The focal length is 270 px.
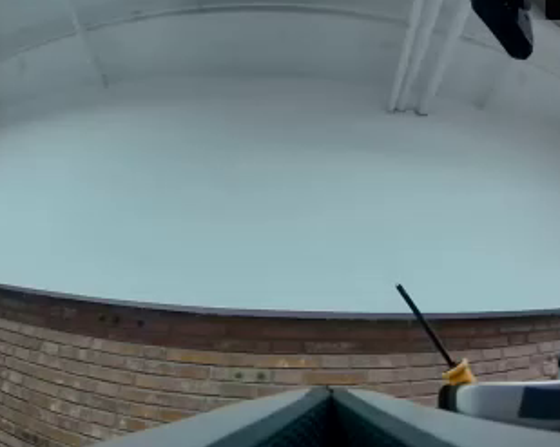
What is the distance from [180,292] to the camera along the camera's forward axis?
3.340 ft

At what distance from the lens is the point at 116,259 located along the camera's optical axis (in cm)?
110.7

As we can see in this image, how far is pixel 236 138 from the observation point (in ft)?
4.995

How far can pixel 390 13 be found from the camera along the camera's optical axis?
4.925 feet

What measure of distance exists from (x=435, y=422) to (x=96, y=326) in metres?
1.387

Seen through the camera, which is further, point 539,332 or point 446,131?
point 446,131

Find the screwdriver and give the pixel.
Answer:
[428,330]

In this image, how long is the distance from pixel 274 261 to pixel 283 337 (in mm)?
308

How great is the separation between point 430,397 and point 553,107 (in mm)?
2638

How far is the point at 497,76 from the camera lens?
5.262 ft

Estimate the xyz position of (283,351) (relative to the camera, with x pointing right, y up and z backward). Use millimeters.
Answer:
(4, -502, -1001)

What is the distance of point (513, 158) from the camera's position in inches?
58.35

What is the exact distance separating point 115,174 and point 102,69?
1.216 m

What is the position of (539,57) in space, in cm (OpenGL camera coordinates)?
(187.2, 135.3, -137.1)

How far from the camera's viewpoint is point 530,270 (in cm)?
100.2

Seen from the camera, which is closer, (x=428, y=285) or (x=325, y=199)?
(x=428, y=285)

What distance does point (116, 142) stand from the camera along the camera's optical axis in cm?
155.6

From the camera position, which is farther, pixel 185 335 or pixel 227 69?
pixel 227 69
